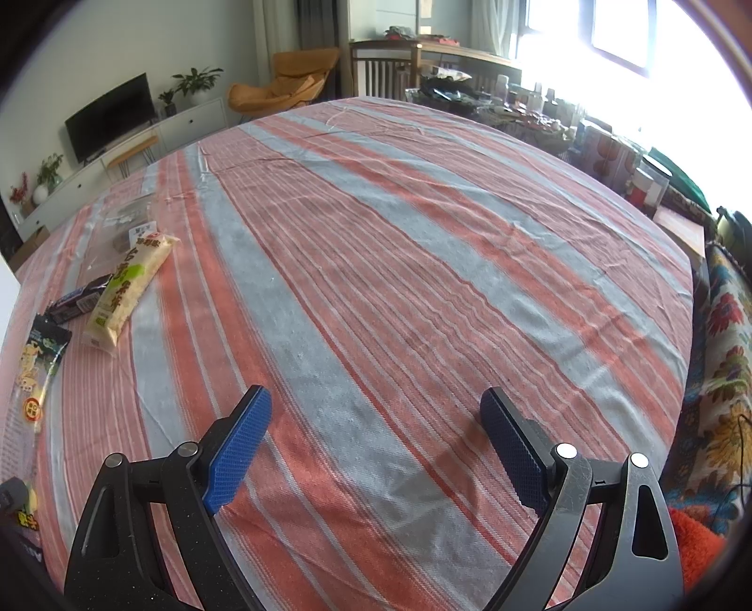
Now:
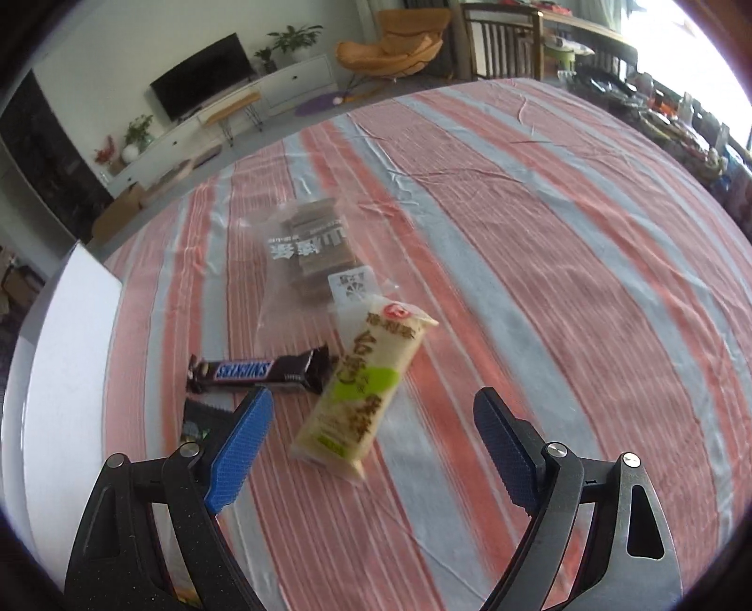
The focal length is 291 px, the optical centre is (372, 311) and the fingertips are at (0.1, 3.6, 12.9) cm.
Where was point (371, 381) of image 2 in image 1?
[127, 274]
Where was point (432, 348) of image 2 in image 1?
[178, 260]
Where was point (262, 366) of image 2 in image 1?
[81, 288]
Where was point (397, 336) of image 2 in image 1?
[149, 247]
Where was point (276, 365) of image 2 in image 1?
[88, 285]
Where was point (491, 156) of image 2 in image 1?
[280, 149]
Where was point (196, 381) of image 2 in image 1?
[47, 312]
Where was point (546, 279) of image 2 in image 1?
[277, 207]
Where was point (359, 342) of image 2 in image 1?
[129, 254]
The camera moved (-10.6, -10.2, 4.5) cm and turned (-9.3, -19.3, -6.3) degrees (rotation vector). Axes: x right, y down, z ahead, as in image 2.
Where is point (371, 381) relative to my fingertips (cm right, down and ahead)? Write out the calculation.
Same point in image 1: (127, 274)
Lens distortion: too large to triangulate
Depth ≈ 13.8 cm
Right of the camera = (x − centre x) × depth / focal length = (371 − 372) × 13.8 / 291 = 0.0 cm
Down from the camera = (y − centre y) × depth / focal length = (381 − 311) × 13.8 / 291 = 3.3 cm
From the fingertips = (right, down, depth) − fingertips = (0.0, 3.3, 13.8) − (0.1, 3.6, 12.9) = (-0.1, -0.3, 0.9) cm
If I closed now, would that point be between the fingertips? maybe
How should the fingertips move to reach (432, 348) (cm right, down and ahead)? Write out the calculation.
Same point in image 1: (178, 260)
Lens distortion: too large to triangulate
Depth ≈ 16.0 cm
Right of the camera = (x − centre x) × depth / focal length = (432 − 372) × 16.0 / 291 = 3.3 cm
Down from the camera = (y − centre y) × depth / focal length = (348 − 311) × 16.0 / 291 = 2.0 cm
From the fingertips = (right, down, depth) − fingertips = (3.3, 2.0, 16.0) − (0.1, 3.6, 12.9) = (3.2, -1.6, 3.1) cm
If I closed now, would that point be between the fingertips? no
